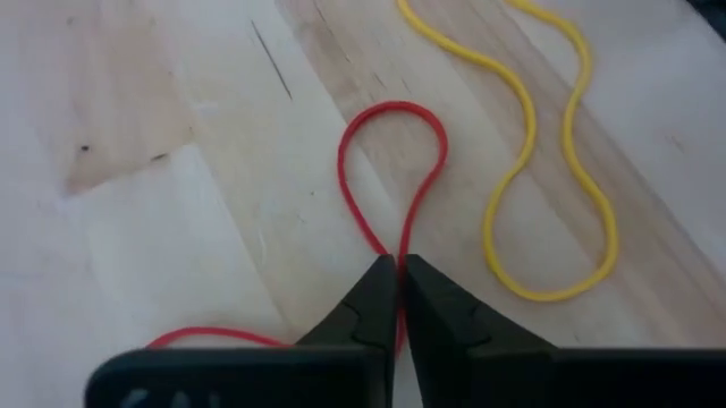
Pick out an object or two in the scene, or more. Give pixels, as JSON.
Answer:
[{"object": "yellow band", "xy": [530, 127]}]

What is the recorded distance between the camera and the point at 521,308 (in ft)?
0.369

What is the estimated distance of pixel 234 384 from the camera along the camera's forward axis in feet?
0.116

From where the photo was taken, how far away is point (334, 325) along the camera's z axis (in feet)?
0.212

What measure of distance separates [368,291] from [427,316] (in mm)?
13

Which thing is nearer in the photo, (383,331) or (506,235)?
(383,331)

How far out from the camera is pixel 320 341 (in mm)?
60

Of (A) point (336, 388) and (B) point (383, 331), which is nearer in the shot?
(A) point (336, 388)

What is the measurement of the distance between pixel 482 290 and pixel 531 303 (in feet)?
0.052

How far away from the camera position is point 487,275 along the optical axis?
114 mm

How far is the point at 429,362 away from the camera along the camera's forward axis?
2.98 inches

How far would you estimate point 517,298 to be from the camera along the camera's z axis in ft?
0.372

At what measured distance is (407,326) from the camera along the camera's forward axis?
0.309ft

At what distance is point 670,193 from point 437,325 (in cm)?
10.6

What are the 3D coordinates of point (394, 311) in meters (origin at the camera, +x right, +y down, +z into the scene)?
(0.006, 0.021, 0.075)

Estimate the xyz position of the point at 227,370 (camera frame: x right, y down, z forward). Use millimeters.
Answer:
(-13, 15, 35)

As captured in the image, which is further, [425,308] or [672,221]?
[672,221]

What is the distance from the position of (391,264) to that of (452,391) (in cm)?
4.0
